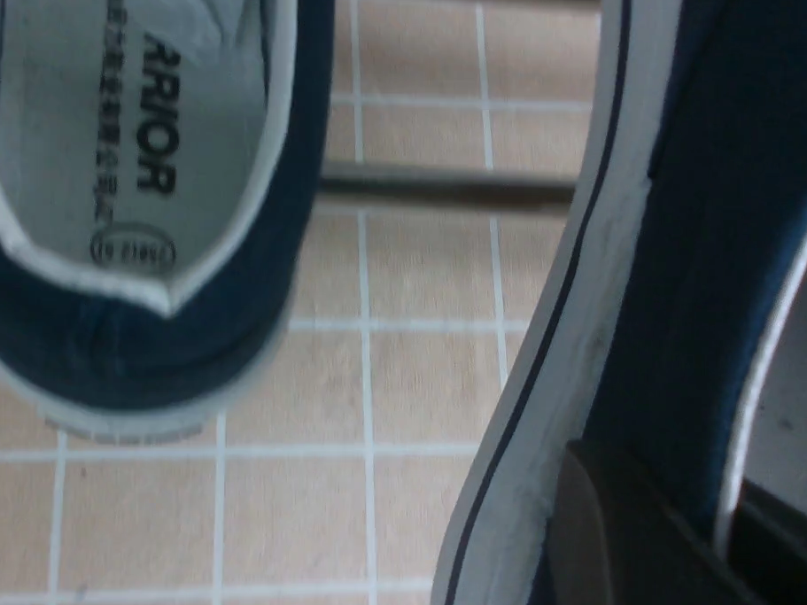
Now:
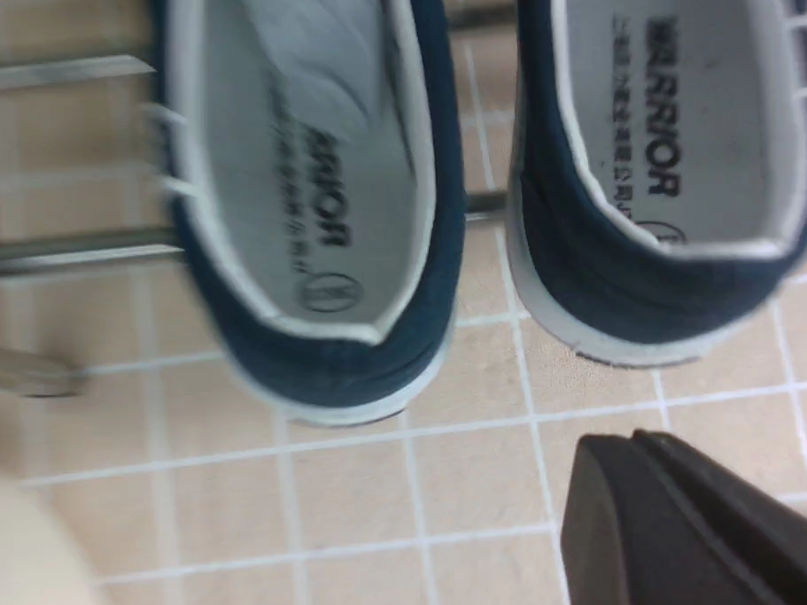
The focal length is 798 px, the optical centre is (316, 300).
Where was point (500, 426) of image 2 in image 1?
[331, 456]
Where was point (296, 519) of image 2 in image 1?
[64, 544]
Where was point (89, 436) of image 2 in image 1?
out of view
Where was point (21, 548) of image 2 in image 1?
out of view
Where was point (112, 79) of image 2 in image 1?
out of view
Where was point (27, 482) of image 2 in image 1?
out of view
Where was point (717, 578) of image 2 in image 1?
on the gripper
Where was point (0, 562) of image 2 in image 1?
out of view
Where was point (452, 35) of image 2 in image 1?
out of view
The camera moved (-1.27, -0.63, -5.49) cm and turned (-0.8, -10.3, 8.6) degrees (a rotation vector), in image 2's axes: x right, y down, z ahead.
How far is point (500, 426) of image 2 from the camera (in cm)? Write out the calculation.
Same point in image 1: (331, 456)
Lens distortion: small
With the camera's turn undone = (331, 456) rotated by (0.8, 10.3, -8.6) degrees = (499, 433)
Disparity in y = 433 - 426 = 7 px, too small to triangulate
Depth: about 31.4 cm
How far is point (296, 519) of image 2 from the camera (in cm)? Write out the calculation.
Same point in image 1: (64, 544)
Lens distortion: small
With the camera's turn undone = (64, 544) rotated by (0.8, 10.3, -8.6) degrees = (251, 547)
Disparity in x = 251 - 296 = -45 px
Pixels from centre = 251 - 316 = -65 px
Depth = (focal length * move right - pixels from centre * move ahead) / disparity = (798 * (-1.27) - (-65) * (-5.49)) / (-45) = (-1013.46 - 356.85) / (-45) = -1370.31 / (-45) = 30.5 cm
